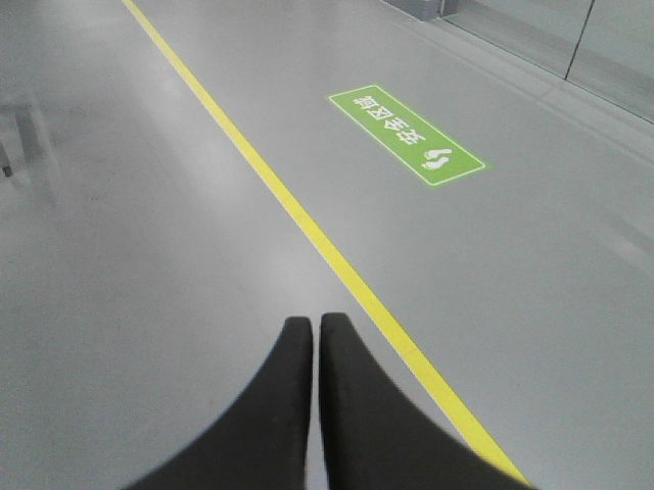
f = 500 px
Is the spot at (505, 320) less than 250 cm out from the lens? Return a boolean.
True

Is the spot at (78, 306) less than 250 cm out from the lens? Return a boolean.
True

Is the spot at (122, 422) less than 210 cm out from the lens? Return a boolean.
True

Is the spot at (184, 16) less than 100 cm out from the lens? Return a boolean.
False

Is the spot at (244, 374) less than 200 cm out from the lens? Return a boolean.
True

